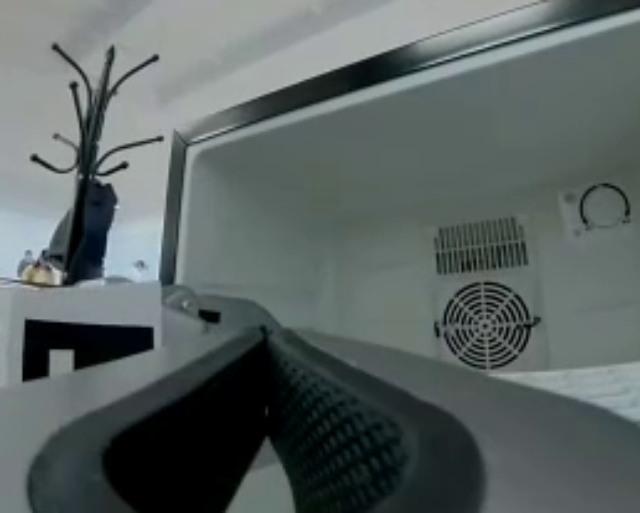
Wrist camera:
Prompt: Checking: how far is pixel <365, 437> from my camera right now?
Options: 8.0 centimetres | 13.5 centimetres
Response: 8.0 centimetres

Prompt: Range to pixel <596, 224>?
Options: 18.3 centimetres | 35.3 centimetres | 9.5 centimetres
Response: 35.3 centimetres

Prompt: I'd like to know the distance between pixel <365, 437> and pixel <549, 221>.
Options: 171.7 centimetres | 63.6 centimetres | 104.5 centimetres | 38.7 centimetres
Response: 38.7 centimetres

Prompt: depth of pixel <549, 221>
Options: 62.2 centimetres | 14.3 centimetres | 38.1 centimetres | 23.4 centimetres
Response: 38.1 centimetres

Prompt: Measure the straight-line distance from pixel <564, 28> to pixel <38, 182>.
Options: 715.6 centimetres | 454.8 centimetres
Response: 715.6 centimetres

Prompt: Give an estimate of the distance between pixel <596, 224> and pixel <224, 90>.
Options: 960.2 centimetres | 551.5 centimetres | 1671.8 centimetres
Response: 551.5 centimetres

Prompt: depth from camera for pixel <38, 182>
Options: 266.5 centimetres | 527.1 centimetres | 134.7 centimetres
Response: 527.1 centimetres

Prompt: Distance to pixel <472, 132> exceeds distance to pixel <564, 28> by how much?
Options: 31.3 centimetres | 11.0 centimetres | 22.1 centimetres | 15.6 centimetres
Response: 11.0 centimetres

